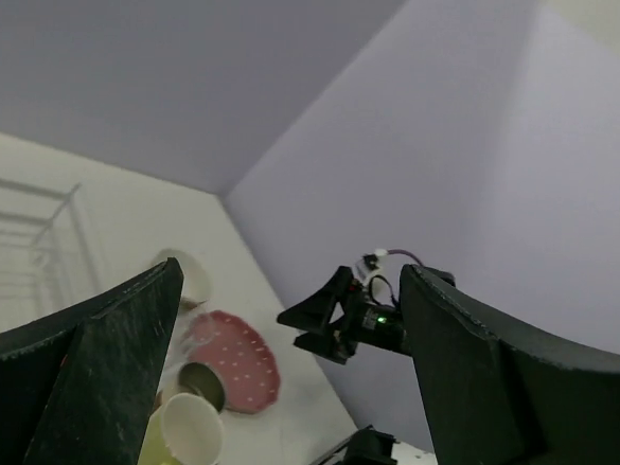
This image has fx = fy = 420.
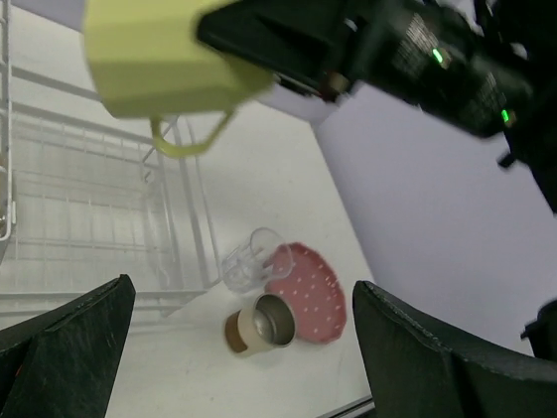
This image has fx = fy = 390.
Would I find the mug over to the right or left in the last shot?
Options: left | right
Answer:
left
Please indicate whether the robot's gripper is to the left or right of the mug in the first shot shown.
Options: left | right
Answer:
right
